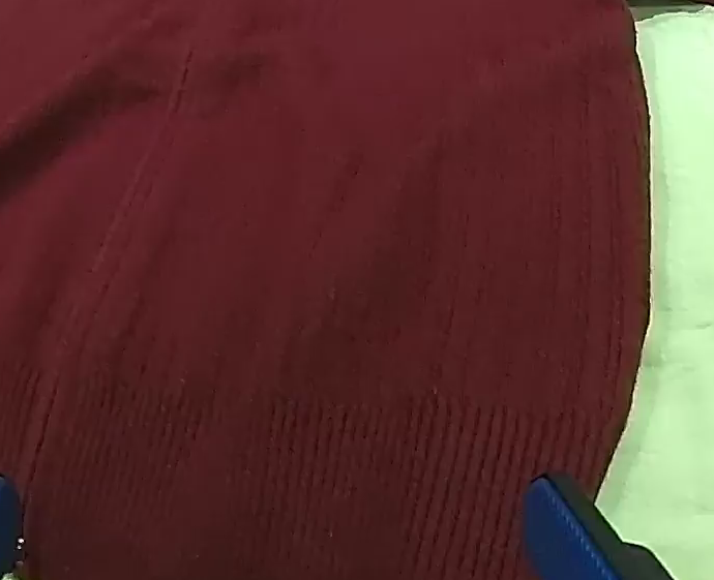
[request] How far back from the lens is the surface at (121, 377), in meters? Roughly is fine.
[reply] The depth is 0.21 metres.
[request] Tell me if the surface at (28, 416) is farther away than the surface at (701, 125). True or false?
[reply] False
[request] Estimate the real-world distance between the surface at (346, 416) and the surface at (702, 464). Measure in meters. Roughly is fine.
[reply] It comes to 0.12 metres.
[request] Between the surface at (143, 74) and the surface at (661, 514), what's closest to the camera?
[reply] The surface at (661, 514), I think.
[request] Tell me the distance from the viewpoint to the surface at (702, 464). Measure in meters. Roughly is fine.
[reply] The depth is 0.18 metres.
